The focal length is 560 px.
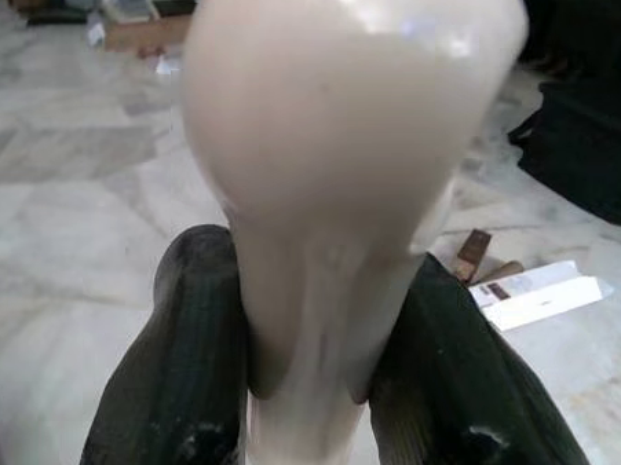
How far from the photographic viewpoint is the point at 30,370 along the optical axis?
0.937 meters

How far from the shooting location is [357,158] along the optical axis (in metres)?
0.064

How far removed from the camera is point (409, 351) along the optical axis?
6.9cm

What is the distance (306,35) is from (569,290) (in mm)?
1265

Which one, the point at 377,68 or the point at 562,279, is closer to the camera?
the point at 377,68

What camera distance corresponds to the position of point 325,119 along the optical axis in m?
0.063

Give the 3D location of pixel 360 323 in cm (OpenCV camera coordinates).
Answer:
(0.6, 1.1, 6.8)

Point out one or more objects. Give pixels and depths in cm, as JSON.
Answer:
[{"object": "broom handle", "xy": [349, 142], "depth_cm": 6.3}]

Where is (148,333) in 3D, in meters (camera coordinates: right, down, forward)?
(-0.020, 0.012, 0.067)

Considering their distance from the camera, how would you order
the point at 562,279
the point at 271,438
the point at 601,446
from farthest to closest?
the point at 562,279 → the point at 601,446 → the point at 271,438

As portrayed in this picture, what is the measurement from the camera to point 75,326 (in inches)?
40.29

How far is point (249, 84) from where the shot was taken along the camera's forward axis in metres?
0.064

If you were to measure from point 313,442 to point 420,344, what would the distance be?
0.037 metres

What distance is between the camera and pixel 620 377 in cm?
107.0

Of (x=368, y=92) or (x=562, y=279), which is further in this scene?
(x=562, y=279)

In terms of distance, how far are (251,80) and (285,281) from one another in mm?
23

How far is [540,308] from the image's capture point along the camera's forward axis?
116.4 centimetres
